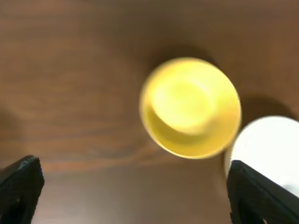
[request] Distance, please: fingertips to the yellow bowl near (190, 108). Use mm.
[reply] 249 millimetres
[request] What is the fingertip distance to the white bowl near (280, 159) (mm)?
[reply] 304 millimetres
